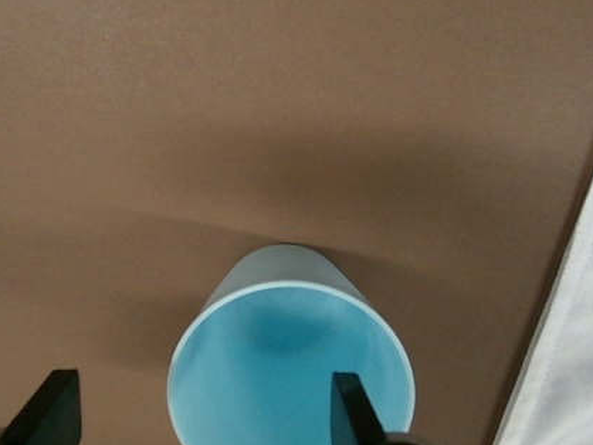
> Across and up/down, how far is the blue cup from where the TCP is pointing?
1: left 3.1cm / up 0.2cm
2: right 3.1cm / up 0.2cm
2
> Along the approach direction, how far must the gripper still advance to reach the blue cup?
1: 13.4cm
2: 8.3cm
2
